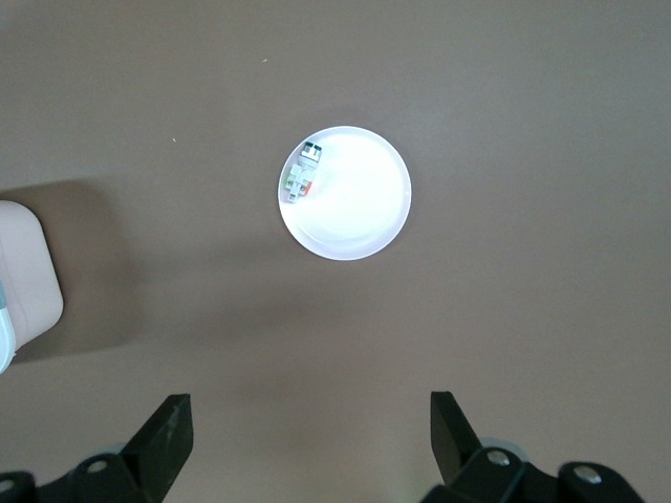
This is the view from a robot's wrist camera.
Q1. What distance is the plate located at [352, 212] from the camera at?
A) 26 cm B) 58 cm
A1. B

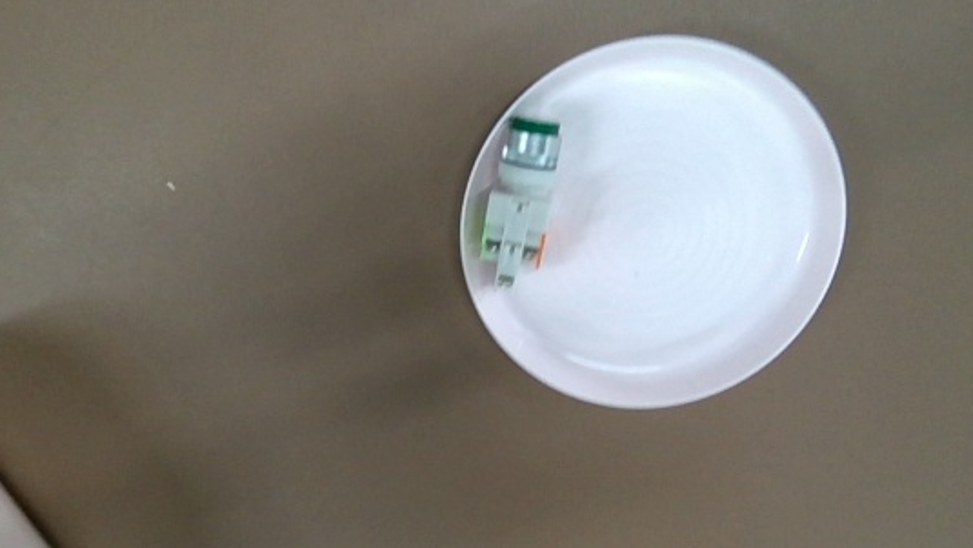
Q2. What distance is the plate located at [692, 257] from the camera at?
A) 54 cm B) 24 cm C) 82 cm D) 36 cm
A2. D

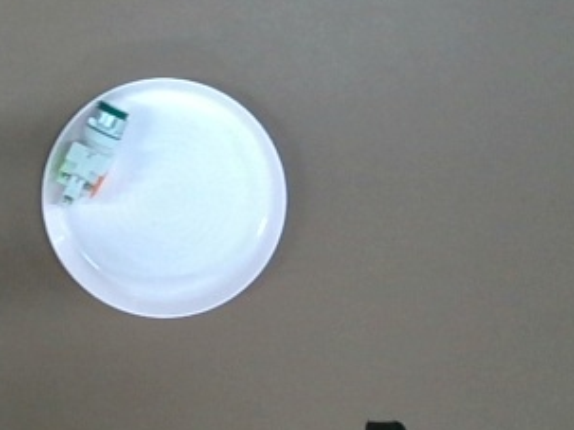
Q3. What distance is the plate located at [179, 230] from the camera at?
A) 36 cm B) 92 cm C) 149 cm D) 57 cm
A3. D

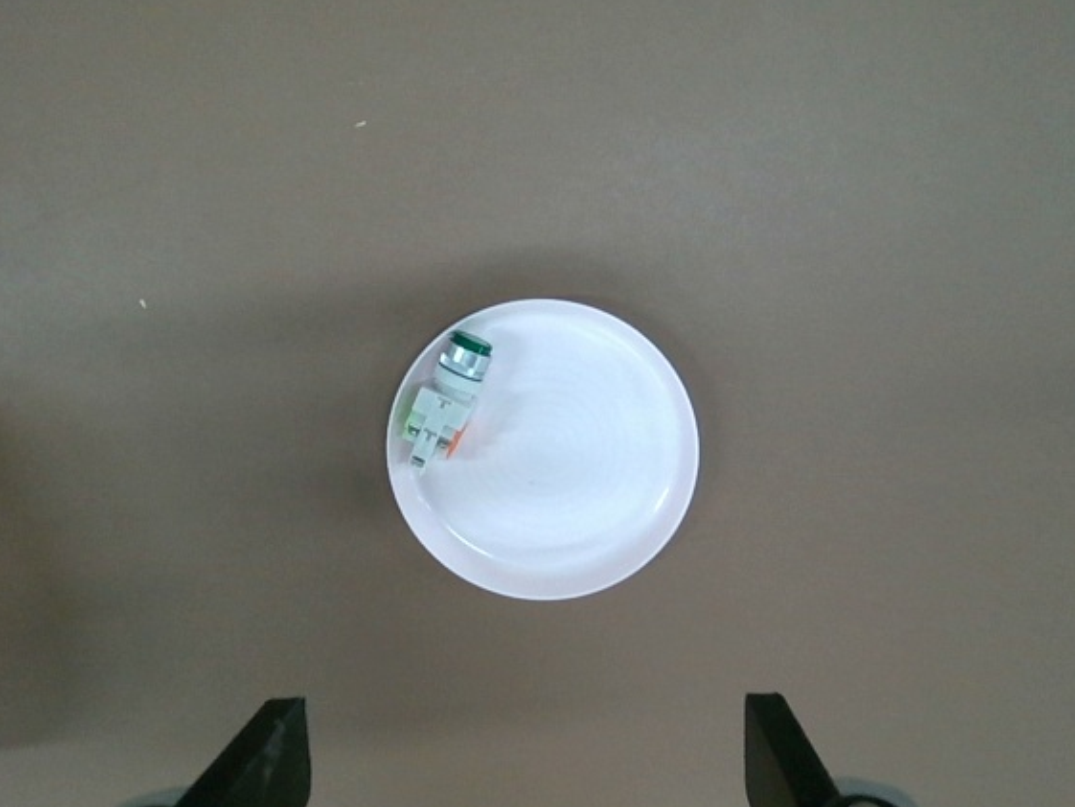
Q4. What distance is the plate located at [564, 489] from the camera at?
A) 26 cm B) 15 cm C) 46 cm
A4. C

